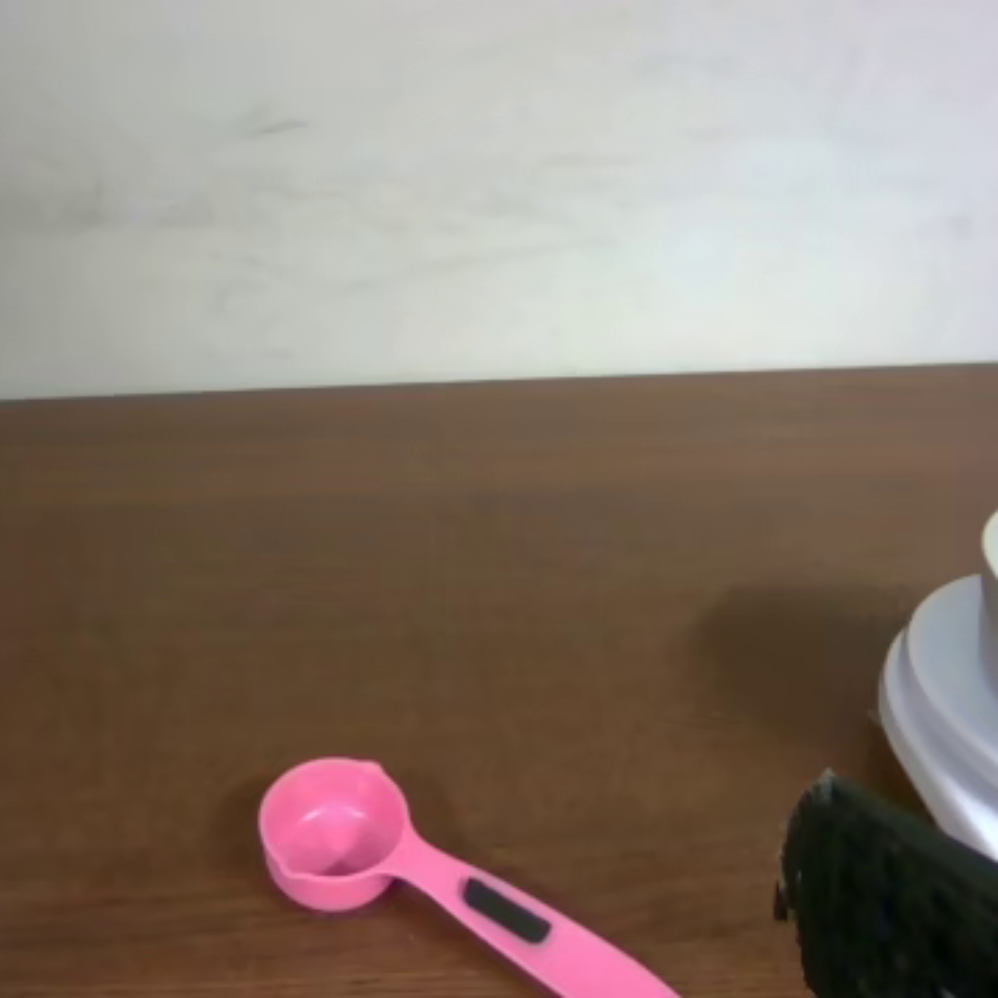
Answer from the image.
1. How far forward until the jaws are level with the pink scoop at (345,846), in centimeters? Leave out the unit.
14.2
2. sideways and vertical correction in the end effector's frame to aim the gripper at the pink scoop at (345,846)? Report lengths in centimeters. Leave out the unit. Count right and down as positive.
[-1.1, 15.7]
